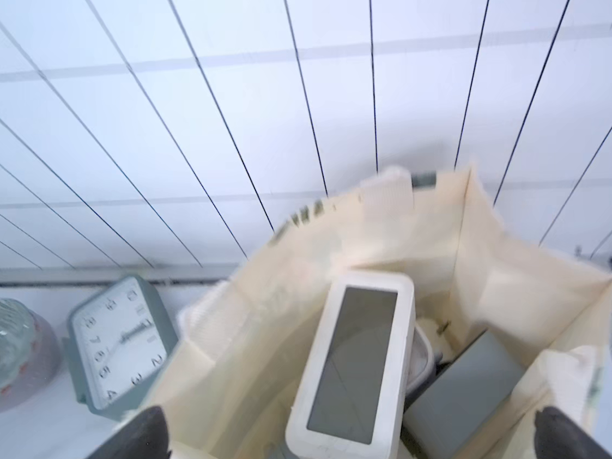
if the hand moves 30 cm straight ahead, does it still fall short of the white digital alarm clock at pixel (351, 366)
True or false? False
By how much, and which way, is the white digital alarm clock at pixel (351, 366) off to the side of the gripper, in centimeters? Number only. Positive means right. -0.2
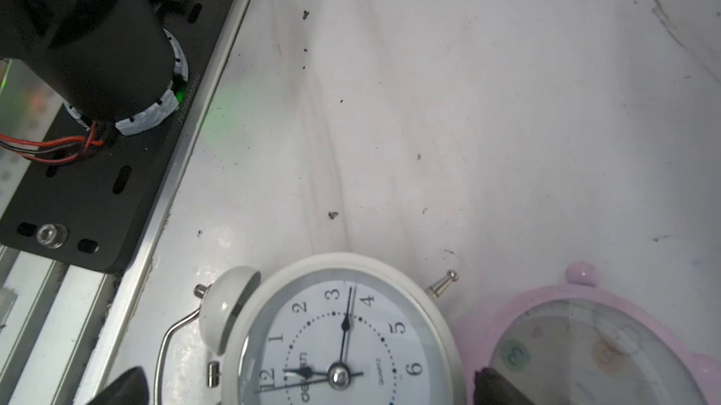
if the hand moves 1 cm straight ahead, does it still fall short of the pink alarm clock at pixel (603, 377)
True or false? True
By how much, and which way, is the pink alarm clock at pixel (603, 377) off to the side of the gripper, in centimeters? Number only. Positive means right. +11.0
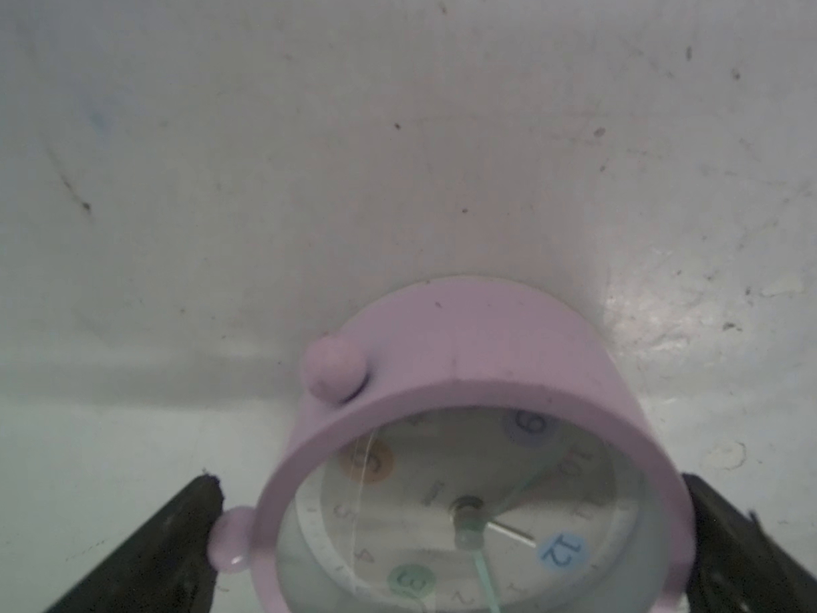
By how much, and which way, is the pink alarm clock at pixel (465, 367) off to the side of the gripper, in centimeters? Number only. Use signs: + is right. +0.5
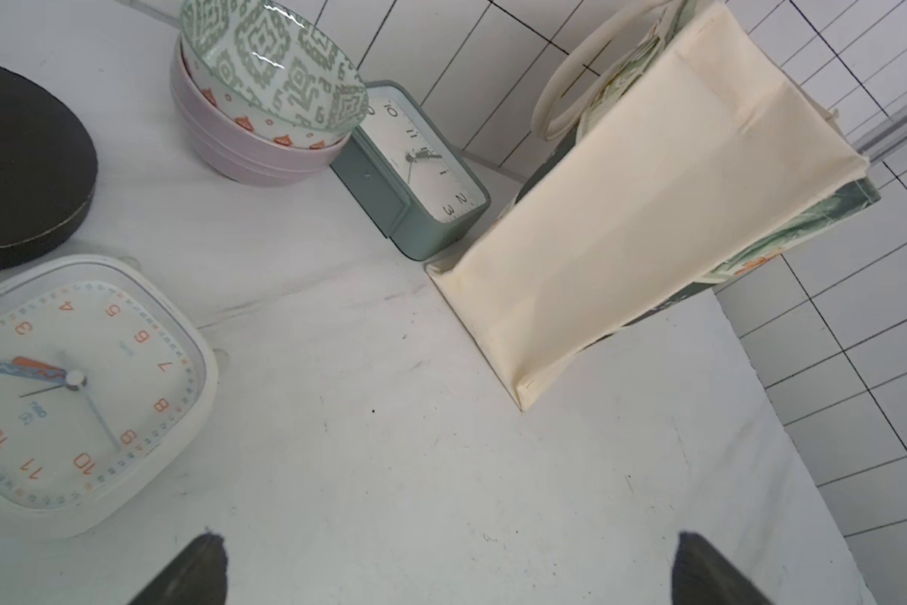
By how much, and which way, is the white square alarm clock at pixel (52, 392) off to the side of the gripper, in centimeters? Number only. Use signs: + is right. -14.9
